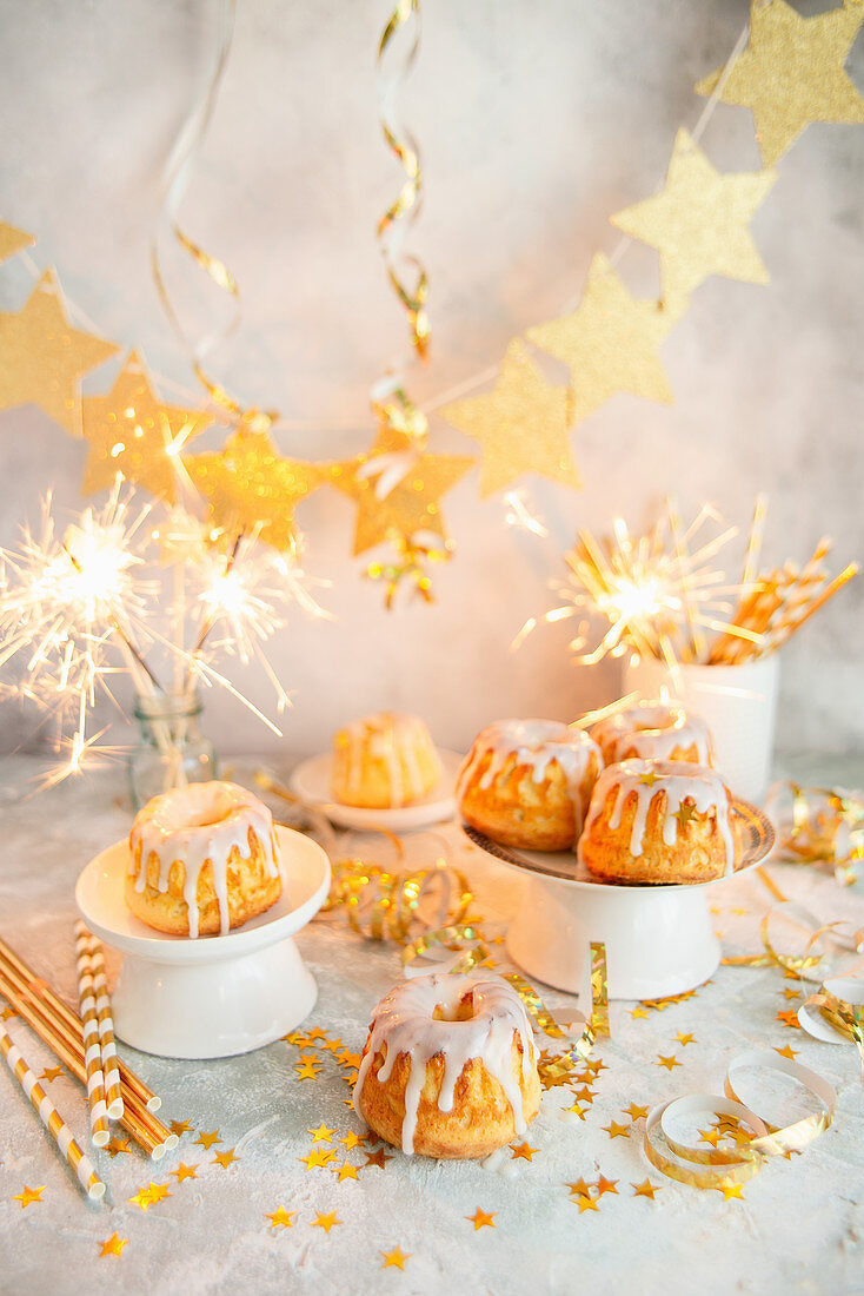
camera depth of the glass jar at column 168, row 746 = 1.00m
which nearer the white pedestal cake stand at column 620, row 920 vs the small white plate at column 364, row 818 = The white pedestal cake stand
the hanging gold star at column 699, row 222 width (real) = 0.11m
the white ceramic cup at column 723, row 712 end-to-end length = 0.10m
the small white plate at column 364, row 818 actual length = 0.10m
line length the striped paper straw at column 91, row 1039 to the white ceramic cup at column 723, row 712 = 0.45m
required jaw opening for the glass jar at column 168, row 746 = 0.05m
